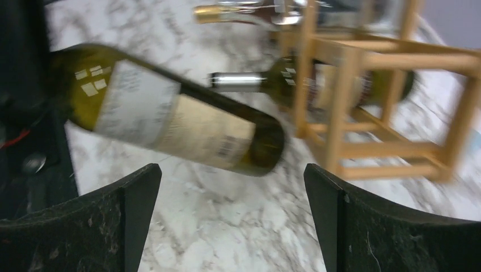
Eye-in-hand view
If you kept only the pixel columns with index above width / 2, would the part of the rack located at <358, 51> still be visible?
Yes

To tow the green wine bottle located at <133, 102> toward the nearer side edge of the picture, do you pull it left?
Yes

